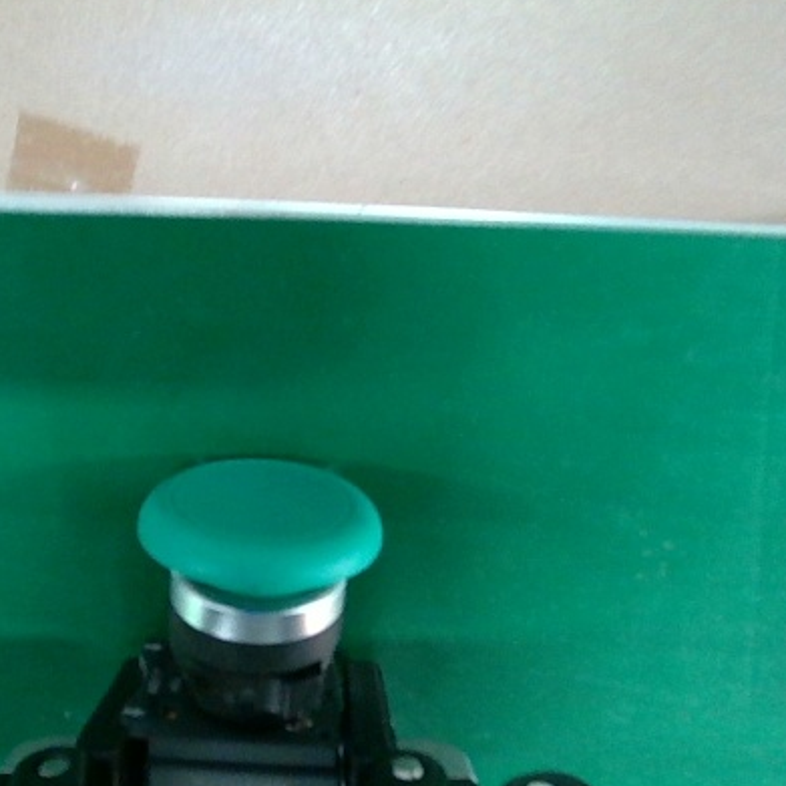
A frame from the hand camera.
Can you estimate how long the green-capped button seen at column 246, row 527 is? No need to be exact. Around 4 cm, longest side.
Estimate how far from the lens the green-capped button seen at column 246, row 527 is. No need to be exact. That's 12 cm.
